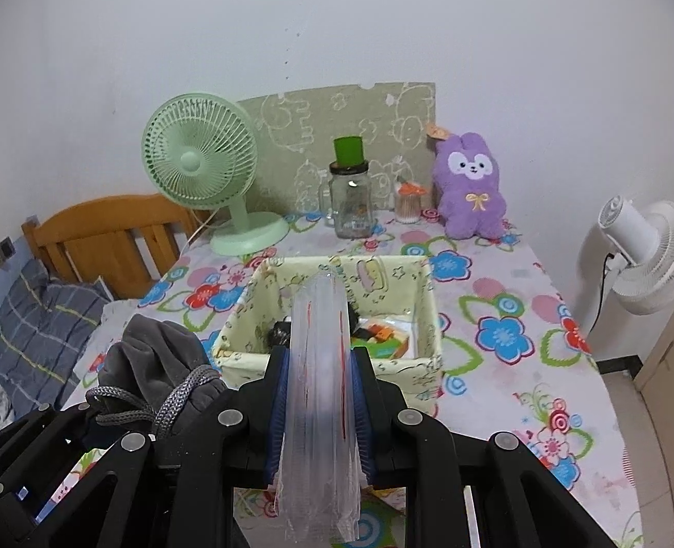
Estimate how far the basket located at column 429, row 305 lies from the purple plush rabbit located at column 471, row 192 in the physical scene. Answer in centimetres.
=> That's roughly 35.0 centimetres.
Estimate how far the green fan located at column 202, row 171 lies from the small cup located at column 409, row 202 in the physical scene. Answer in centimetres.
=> That's roughly 39.1 centimetres.
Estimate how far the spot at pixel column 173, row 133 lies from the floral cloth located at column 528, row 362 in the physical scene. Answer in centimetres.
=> That's roughly 60.3 centimetres.
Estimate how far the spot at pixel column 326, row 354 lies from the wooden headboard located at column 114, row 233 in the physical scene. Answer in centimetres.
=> That's roughly 98.4 centimetres.
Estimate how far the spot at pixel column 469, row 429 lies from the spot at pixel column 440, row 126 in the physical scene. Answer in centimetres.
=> That's roughly 57.2 centimetres.
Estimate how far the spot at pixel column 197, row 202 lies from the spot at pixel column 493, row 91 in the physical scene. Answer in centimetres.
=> That's roughly 63.7 centimetres.
